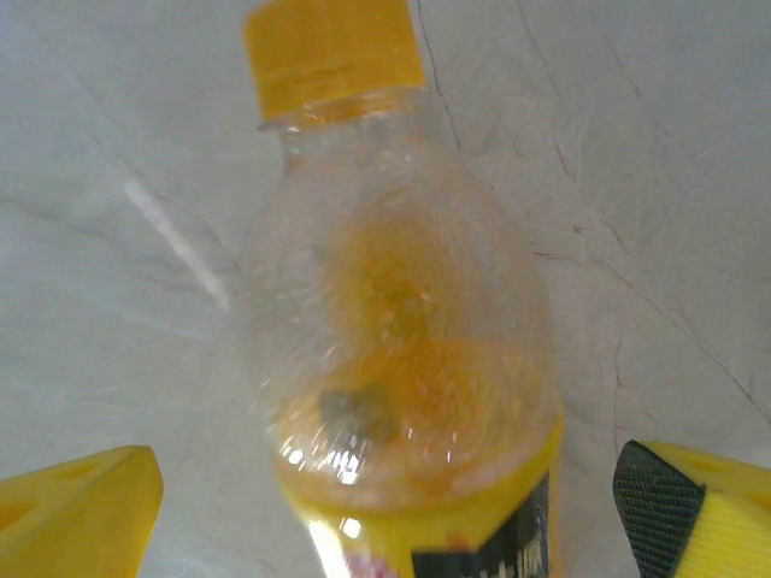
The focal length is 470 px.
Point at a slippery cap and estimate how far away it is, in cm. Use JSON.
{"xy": [317, 51], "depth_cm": 7.3}
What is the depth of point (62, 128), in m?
0.117
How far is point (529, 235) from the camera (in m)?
0.125
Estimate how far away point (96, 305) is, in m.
0.131
